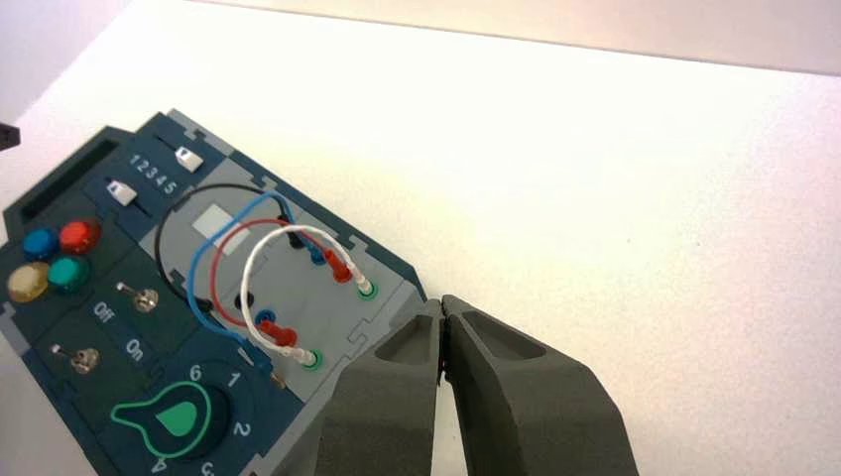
[request] Depth reading at the white slider cap at column 187, row 159? Give it in centimetres. Answer in JSON.
[reply] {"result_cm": 34.7}
[request] What gripper opening do I need for the red button at column 79, row 232? Give it in centimetres. Answer in JSON.
[reply] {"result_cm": 2.9}
[request] How far back from the lens is the red button at column 79, row 232? Give it in centimetres. Answer in JSON.
[reply] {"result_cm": 33.6}
